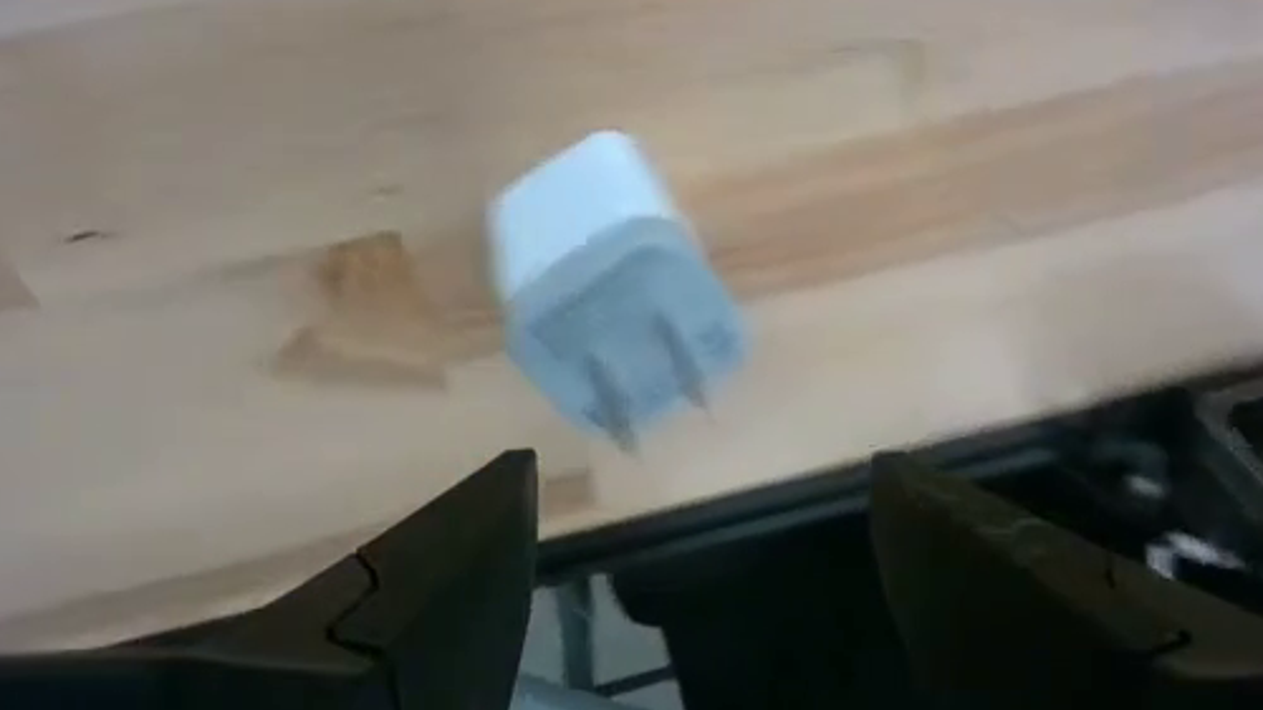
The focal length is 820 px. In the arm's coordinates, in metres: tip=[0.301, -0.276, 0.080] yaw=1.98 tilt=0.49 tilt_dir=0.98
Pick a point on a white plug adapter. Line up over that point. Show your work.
White plug adapter: pixel (607, 284)
Spot straight below the gripper: (653, 360)
Offset right in the image ≈ -0.005 m
Offset up in the image ≈ 0.013 m
Image right, in the arm's axes = (cos(yaw), sin(yaw)) = (cos(1.98), sin(1.98)) = (-0.398, 0.917)
Image up, in the arm's axes = (-sin(yaw), cos(yaw)) = (-0.917, -0.398)
Move = offset right × image right + offset up × image up = -0.005 × (-0.398, 0.917) + 0.013 × (-0.917, -0.398) = (-0.010, -0.010) m
Goal = tip + move = (0.301, -0.276) + (-0.010, -0.010) = (0.291, -0.286) m
Distance to move = √((-0.010)² + (-0.010)²) = 0.014 m
Already lined up (within 0.02 m)? 0.014 < 0.02, so yes
